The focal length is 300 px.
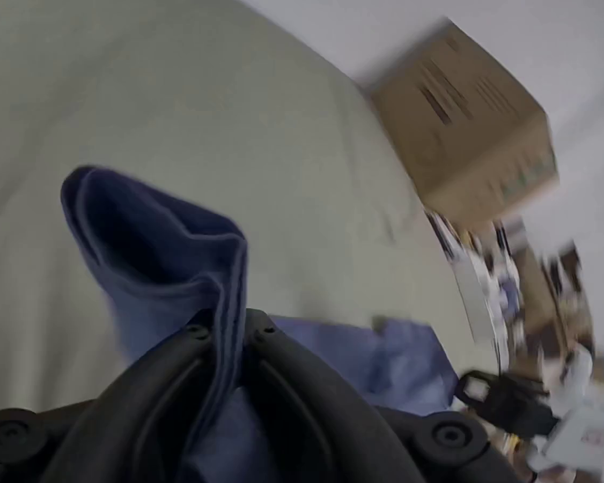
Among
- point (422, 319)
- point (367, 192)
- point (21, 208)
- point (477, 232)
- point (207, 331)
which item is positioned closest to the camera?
point (207, 331)

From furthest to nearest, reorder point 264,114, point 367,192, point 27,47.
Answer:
1. point 367,192
2. point 264,114
3. point 27,47

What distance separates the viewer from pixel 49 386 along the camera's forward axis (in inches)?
6.10

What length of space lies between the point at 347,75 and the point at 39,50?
1128 millimetres

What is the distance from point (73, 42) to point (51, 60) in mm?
61

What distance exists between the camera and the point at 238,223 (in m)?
0.355

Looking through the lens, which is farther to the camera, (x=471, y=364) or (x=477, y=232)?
(x=477, y=232)

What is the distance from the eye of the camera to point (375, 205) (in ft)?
2.139

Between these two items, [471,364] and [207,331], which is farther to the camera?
[471,364]

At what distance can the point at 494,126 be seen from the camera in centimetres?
78.5

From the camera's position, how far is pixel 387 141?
3.298ft

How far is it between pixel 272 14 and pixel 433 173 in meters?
0.763

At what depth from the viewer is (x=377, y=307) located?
485mm

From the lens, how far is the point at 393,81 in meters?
1.137

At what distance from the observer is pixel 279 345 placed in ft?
0.293

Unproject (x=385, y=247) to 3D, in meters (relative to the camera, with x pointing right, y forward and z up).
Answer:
(0.165, 0.597, -0.016)

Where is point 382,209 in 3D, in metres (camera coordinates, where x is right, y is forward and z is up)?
(0.181, 0.672, 0.066)

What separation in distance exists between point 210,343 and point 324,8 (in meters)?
1.131

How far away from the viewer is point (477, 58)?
2.770ft

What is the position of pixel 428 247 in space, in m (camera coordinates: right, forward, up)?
(0.335, 0.780, -0.027)

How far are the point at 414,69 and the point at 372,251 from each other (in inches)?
36.20

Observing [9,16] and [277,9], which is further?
[277,9]

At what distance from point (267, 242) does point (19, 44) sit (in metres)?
0.422
